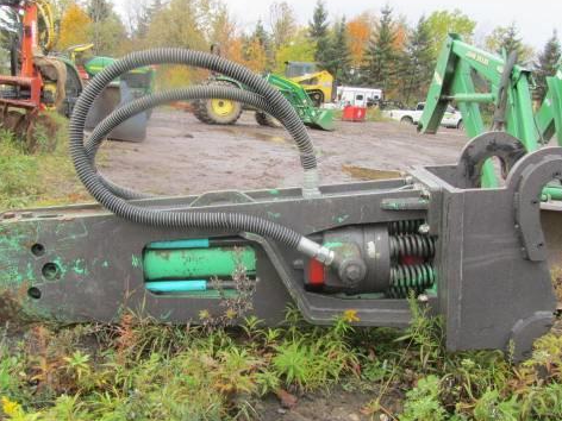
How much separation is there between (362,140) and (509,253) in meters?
14.4

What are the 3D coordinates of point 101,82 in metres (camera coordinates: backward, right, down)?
(-2.54, -0.76, -0.54)

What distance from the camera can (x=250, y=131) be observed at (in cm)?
1610

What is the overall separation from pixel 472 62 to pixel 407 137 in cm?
1574

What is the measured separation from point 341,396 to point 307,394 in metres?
0.15

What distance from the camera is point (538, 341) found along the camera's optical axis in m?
2.62

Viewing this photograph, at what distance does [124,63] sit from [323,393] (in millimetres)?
1665

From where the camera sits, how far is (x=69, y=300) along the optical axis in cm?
276

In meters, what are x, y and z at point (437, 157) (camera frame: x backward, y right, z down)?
(-14.39, 3.64, -1.23)

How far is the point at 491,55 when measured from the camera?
454 centimetres

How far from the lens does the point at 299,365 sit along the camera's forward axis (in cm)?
269

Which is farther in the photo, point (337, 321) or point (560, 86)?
point (560, 86)

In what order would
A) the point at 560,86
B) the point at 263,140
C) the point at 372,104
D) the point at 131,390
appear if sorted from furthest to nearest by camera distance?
1. the point at 372,104
2. the point at 263,140
3. the point at 560,86
4. the point at 131,390

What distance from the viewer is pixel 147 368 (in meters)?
2.49

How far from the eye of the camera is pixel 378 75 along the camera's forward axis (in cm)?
5314

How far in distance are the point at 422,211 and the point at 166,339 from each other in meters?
1.32

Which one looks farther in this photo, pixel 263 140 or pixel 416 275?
pixel 263 140

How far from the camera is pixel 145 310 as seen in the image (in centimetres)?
278

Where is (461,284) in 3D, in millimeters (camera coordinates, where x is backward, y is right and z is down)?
(-2571, 753, 313)

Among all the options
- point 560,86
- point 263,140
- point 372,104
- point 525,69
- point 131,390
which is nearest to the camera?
point 131,390

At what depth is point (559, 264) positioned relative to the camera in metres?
3.98

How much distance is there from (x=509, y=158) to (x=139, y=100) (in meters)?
1.85

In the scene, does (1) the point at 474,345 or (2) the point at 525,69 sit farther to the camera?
(2) the point at 525,69
